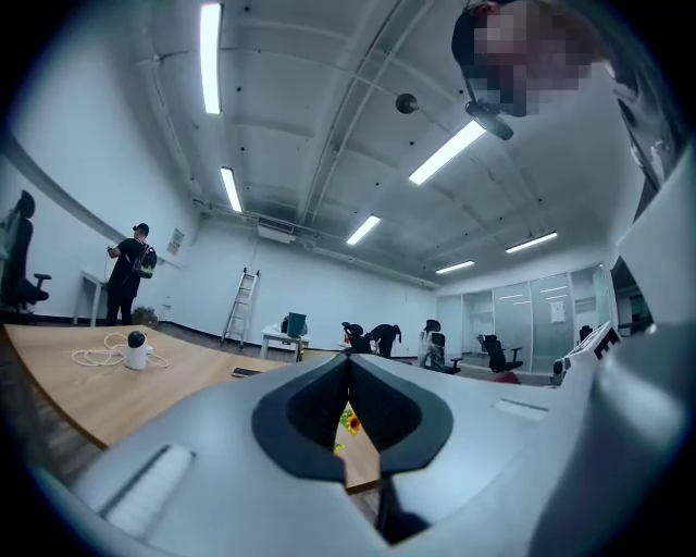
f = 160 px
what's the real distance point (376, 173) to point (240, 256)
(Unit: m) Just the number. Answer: 3.9
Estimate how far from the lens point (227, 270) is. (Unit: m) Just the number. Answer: 3.7
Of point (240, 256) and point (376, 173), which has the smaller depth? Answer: point (376, 173)
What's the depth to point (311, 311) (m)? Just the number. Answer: 4.3
